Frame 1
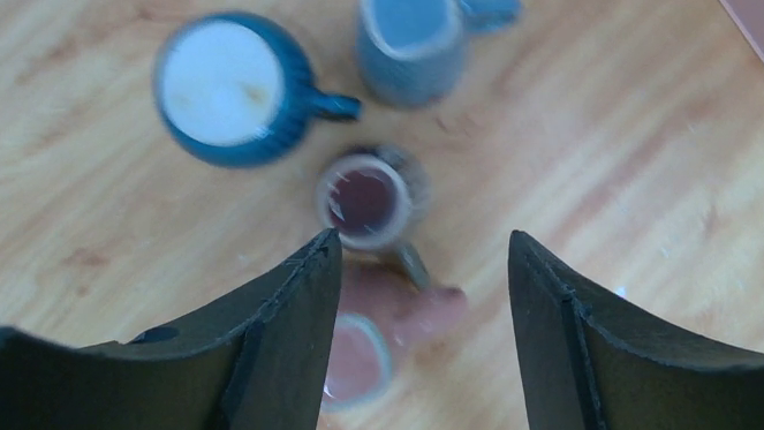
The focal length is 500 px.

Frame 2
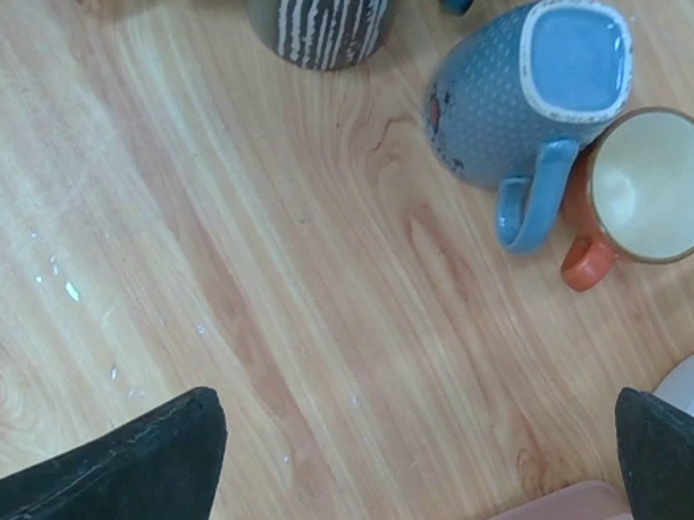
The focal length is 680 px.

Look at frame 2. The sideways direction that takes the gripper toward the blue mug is right.
